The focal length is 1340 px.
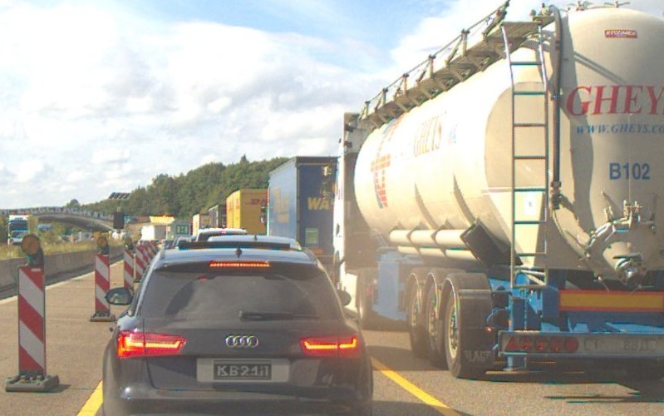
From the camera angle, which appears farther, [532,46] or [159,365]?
[532,46]

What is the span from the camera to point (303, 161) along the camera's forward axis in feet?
140

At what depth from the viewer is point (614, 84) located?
517 inches

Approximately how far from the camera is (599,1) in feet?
46.1

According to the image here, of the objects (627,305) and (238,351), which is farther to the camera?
(627,305)

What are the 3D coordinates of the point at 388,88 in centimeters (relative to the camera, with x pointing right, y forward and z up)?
(89, 2136, 179)

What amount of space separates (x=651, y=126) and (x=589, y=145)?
0.60 m

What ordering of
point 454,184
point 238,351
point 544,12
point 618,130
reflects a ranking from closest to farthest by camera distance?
point 238,351 < point 618,130 < point 544,12 < point 454,184

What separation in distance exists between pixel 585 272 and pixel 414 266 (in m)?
4.88

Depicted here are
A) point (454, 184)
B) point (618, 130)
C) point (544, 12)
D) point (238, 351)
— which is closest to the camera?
point (238, 351)

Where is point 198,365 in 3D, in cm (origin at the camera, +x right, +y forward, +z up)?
(-84, 837, -94)

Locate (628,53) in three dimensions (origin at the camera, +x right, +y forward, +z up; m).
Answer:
(2.86, 13.22, 1.42)

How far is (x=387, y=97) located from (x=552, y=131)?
8.19 metres

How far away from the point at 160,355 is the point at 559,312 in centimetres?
606

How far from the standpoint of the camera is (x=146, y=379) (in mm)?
8373

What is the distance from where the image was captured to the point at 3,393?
1311cm

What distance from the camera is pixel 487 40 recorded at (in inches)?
566

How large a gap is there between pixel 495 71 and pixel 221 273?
274 inches

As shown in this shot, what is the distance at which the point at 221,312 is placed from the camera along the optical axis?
27.8 ft

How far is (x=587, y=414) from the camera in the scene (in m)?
13.1

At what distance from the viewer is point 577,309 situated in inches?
533

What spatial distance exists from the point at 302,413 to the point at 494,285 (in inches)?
274

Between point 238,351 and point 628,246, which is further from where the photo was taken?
point 628,246
